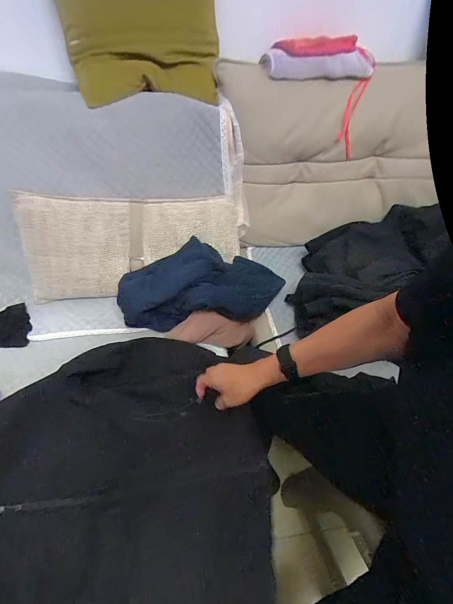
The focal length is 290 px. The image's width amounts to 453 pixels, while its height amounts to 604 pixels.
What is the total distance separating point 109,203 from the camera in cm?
82.3

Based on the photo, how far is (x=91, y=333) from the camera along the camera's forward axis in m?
0.812

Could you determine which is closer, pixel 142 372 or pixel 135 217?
pixel 142 372

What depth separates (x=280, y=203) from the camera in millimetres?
1025

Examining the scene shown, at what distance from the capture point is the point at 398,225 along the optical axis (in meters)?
0.930

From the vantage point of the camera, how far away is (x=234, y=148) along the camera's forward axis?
913mm

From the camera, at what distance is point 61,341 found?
0.798 meters

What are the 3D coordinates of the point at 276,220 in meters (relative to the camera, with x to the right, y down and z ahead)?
(0.177, -0.291, 1.046)

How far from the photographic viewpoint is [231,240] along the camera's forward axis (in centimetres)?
93.1

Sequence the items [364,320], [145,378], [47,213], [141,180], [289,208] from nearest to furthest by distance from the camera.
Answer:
1. [364,320]
2. [145,378]
3. [47,213]
4. [141,180]
5. [289,208]

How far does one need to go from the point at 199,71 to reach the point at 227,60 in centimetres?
15.3

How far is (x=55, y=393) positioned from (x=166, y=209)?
554 millimetres

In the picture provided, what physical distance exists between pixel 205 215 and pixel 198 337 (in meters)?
0.372

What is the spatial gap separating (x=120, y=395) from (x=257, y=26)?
111.1cm

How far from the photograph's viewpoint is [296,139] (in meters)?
0.941

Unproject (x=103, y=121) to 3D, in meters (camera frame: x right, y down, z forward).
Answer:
(-0.345, -0.505, 0.820)

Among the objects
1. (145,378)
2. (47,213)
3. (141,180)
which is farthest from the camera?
(141,180)

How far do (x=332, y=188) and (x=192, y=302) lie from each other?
64.3 cm

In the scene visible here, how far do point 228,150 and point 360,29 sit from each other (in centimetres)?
54.4

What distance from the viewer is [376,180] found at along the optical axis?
100.1 centimetres

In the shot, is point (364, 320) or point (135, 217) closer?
point (364, 320)

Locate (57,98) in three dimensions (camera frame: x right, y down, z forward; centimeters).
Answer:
(-47.1, -56.7, 81.5)

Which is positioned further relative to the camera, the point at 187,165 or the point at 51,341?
the point at 187,165
